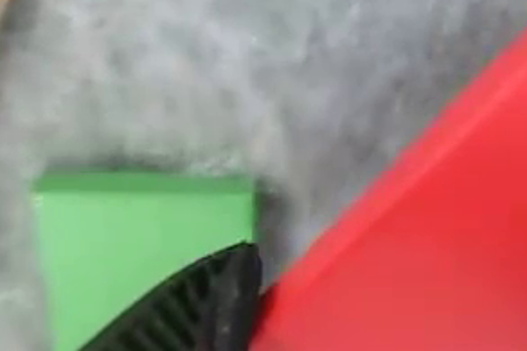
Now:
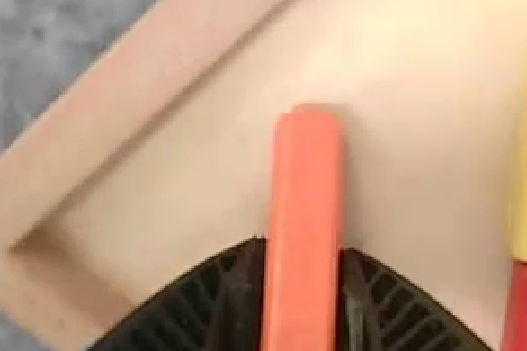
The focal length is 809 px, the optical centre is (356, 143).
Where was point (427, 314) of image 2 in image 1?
on the gripper
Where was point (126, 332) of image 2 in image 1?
on the gripper
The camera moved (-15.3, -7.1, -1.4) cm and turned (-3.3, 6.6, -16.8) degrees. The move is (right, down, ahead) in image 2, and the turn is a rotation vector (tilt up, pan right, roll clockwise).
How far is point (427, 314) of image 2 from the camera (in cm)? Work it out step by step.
Same point in image 1: it moves with the camera, so can't triangulate
Depth ~ 10.6 cm
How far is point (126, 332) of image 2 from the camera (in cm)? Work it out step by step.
Same point in image 1: it moves with the camera, so can't triangulate
Depth ~ 9.9 cm
